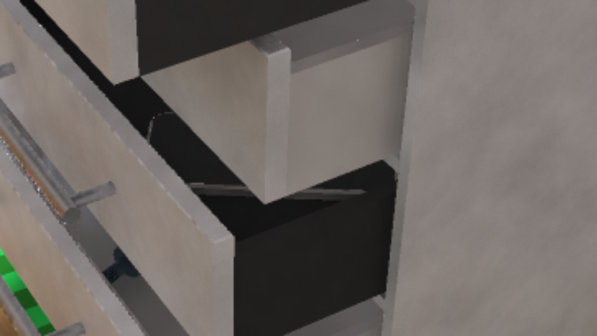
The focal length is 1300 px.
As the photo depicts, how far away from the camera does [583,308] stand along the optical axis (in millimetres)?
822

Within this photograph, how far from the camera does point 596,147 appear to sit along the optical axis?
732 mm

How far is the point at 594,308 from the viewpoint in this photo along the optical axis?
2.722ft

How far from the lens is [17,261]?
33.40 inches

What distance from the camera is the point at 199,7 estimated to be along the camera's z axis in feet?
1.77

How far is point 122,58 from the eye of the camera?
0.53 metres

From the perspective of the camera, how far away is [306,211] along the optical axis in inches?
30.30

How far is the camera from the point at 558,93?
2.250 ft
